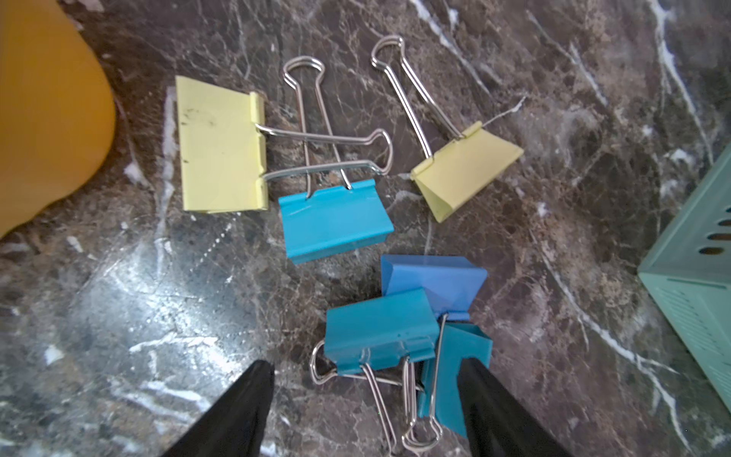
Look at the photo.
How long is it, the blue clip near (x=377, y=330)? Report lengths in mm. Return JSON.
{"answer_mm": 50}
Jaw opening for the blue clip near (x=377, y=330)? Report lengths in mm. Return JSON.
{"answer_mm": 33}
